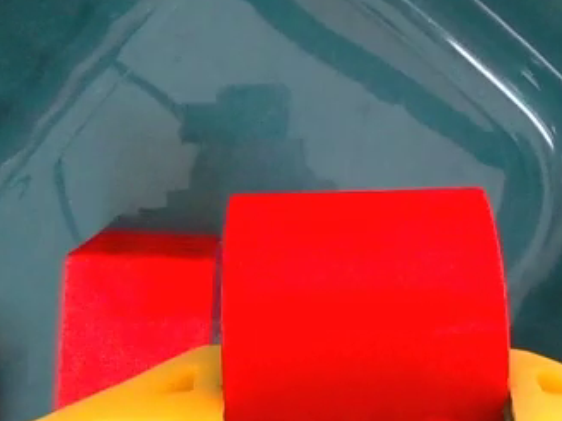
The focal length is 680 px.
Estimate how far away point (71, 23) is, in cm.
15.4
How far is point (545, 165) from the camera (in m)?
0.20
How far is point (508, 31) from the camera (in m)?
0.18
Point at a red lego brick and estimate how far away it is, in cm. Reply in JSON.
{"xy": [364, 300], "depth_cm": 7.0}
